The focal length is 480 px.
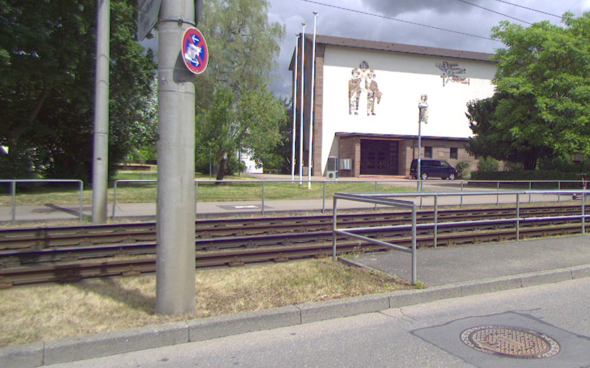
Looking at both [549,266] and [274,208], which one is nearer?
[549,266]

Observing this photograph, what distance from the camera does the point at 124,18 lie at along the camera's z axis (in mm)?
4354

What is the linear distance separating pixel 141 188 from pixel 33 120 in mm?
5617

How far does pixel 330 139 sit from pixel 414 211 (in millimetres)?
38514

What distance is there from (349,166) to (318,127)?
7.77 metres

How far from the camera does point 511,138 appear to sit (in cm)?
2682

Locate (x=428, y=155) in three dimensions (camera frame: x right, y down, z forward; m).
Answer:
(14.06, -2.91, 48.70)

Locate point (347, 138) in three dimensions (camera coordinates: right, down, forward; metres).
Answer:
(5.27, -4.36, 46.83)

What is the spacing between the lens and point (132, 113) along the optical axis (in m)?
20.7

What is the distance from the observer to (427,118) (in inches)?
2164

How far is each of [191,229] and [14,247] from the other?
3091 millimetres

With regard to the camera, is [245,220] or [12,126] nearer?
[245,220]

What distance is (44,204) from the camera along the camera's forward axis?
47.2 feet

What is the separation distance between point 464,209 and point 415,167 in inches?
1186

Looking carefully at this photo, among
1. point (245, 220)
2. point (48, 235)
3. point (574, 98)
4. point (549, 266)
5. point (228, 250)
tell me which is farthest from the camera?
point (574, 98)

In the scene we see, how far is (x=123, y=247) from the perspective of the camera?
858cm

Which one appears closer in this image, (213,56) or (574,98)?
(574,98)

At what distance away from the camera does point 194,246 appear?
911cm

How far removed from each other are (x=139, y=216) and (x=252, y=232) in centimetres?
365

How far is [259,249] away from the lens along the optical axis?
313 inches

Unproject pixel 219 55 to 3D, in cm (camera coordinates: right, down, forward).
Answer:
(-461, -777, 3034)

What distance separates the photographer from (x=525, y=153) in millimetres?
29149

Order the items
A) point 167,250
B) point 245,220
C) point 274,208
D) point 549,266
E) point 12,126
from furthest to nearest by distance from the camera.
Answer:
point 12,126, point 274,208, point 245,220, point 167,250, point 549,266
